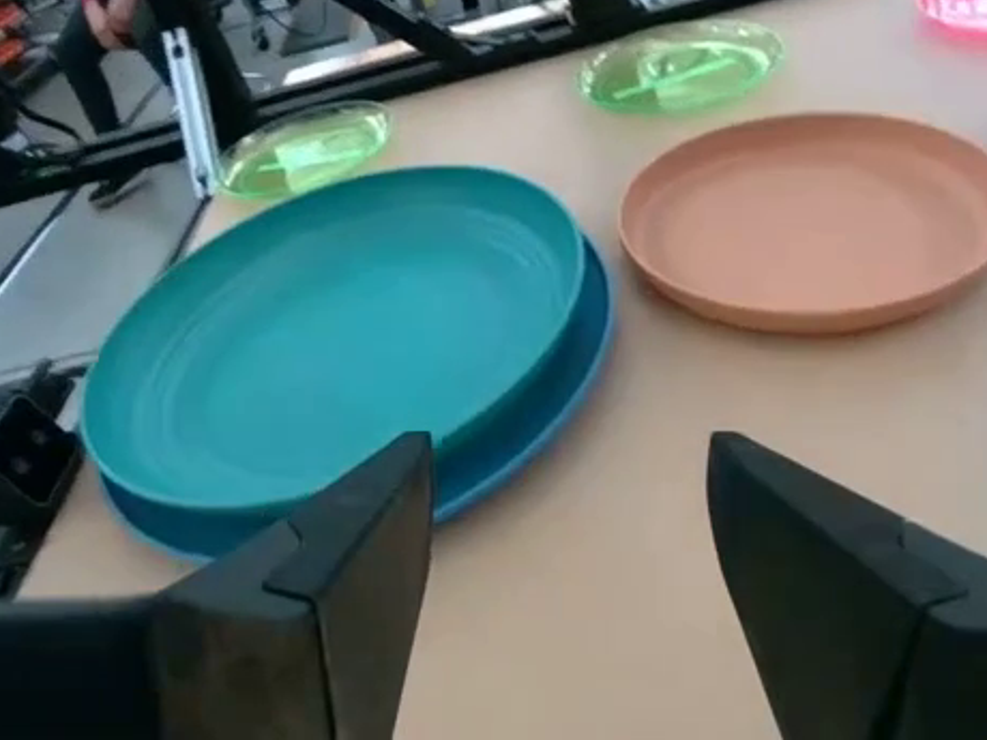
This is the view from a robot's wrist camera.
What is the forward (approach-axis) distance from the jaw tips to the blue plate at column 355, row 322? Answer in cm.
The blue plate at column 355, row 322: 25.7 cm.
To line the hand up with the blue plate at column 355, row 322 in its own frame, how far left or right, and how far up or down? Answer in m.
Move 0.096 m left and 0.057 m down.
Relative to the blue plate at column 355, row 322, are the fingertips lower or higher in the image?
In the image, the fingertips appear lower than the blue plate at column 355, row 322.
